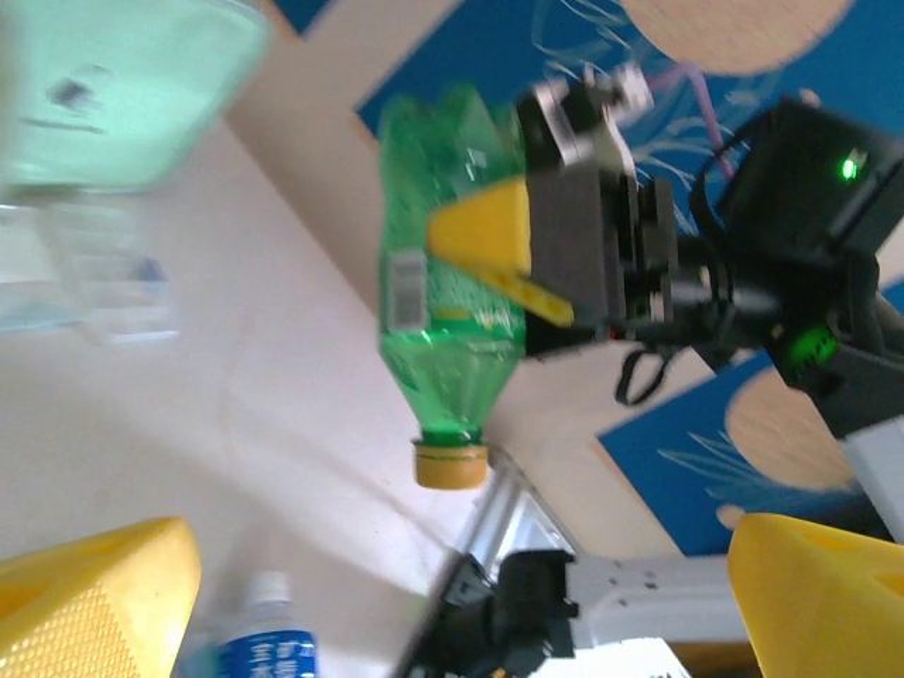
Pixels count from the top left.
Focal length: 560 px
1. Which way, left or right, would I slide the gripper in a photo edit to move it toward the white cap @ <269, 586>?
left
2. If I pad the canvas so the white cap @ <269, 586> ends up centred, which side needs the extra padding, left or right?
left
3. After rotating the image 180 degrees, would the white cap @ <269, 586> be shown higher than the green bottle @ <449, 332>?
yes
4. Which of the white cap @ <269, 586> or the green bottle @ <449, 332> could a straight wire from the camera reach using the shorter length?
the green bottle
